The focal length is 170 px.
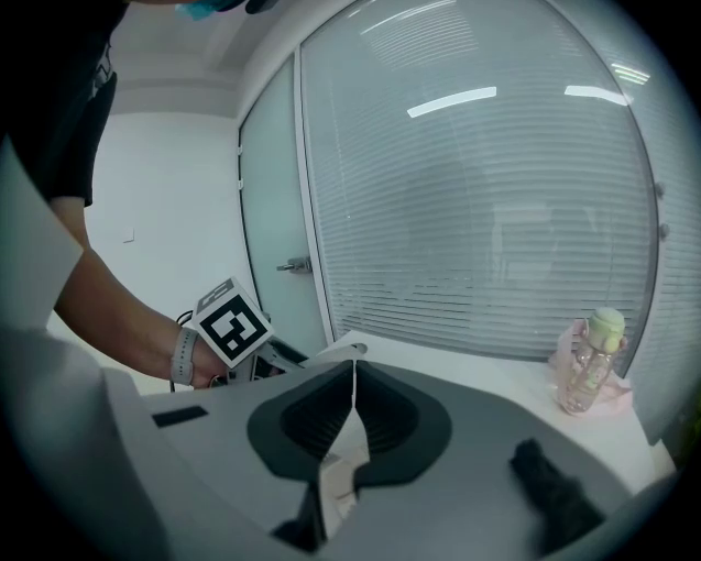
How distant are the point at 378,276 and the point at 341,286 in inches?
7.09

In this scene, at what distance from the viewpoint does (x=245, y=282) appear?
132.4cm

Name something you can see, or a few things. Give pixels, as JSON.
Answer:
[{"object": "small bottle", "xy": [593, 356]}]

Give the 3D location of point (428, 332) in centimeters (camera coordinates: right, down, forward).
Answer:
(23.9, 16.0, 46.8)

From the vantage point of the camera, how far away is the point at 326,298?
73.8 cm

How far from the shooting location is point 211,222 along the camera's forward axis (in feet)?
3.582

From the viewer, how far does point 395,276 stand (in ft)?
1.657

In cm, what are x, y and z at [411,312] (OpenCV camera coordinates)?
(18.9, 10.2, 49.6)

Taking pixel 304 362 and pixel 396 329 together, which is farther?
pixel 396 329

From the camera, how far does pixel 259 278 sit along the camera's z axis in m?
1.251

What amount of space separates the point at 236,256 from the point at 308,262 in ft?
3.122

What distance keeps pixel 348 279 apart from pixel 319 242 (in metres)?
0.206

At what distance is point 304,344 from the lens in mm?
1008

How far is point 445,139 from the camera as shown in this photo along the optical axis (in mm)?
313

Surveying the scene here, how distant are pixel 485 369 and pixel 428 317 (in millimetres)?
209

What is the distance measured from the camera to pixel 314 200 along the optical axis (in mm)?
652

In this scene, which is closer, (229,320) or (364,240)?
(229,320)

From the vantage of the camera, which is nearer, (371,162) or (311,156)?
(371,162)
